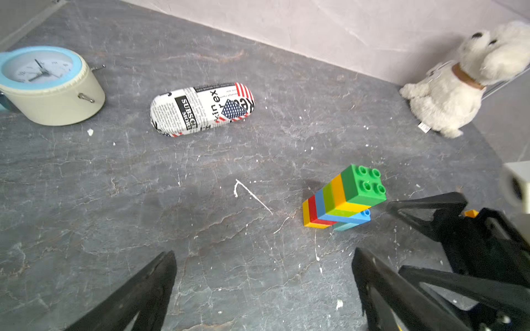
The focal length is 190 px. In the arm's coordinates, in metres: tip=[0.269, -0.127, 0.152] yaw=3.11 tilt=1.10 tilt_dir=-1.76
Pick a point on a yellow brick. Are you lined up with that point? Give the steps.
Yellow brick: at (343, 205)
Going straight down, the gripper lands at: (229, 280)
Offset right in the picture ~ 0.100 m
Offset up in the picture ~ 0.059 m
Picture right, in the arm's axes = (cos(yaw), sin(yaw)) = (cos(3.11), sin(3.11)) = (-1.000, 0.032)
Picture up, in the arm's axes = (-sin(yaw), cos(yaw)) = (-0.032, -1.000)
Move = offset right * picture right + offset up * picture up = 0.100 * (-1.000, 0.032) + 0.059 * (-0.032, -1.000) = (-0.102, -0.056) m
Goal = tip + move = (0.269, -0.127) + (-0.102, -0.056) = (0.167, -0.183) m
Length of the move = sqrt((-0.102)**2 + (-0.056)**2) = 0.116 m
Lined up (within 0.02 m)? 0.116 >= 0.02, so no
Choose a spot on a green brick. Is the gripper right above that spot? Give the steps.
Green brick: at (365, 191)
Going straight down, the gripper lands at: (229, 280)
Offset right in the picture ~ 0.105 m
Offset up in the picture ~ 0.061 m
Picture right, in the arm's axes = (cos(yaw), sin(yaw)) = (cos(3.11), sin(3.11)) = (-1.000, 0.032)
Picture up, in the arm's axes = (-sin(yaw), cos(yaw)) = (-0.032, -1.000)
Move = offset right * picture right + offset up * picture up = 0.105 * (-1.000, 0.032) + 0.061 * (-0.032, -1.000) = (-0.107, -0.058) m
Goal = tip + move = (0.269, -0.127) + (-0.107, -0.058) = (0.162, -0.185) m
Length of the move = sqrt((-0.107)**2 + (-0.058)**2) = 0.122 m
Lined up (within 0.02 m)? 0.122 >= 0.02, so no
